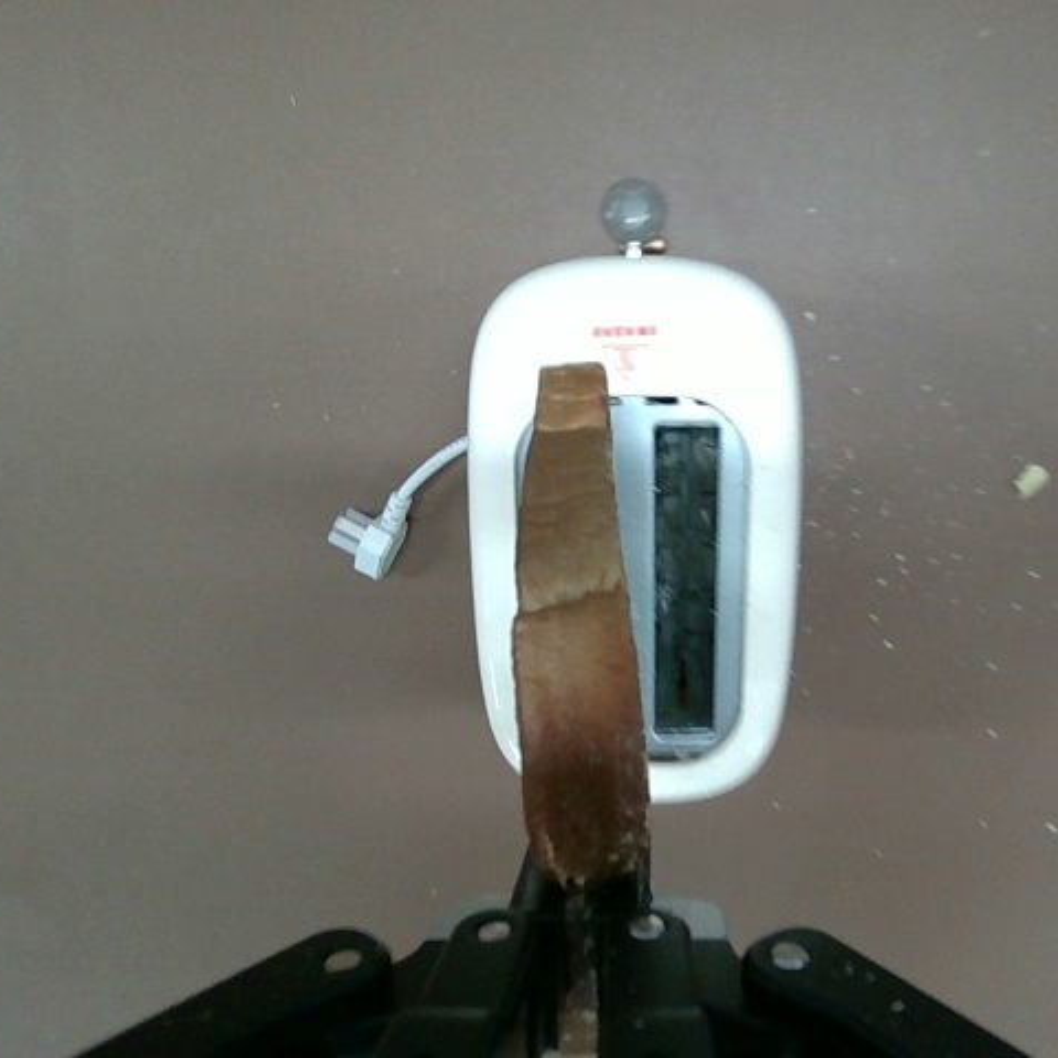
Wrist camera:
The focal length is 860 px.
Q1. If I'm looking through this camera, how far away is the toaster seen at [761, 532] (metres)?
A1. Maybe 0.328 m.

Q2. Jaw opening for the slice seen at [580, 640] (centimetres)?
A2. Approximately 1.9 cm.

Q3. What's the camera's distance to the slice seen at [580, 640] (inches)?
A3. 5.3 in from the camera.

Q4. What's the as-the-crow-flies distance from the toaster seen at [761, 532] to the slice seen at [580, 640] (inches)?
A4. 7.9 in or so.

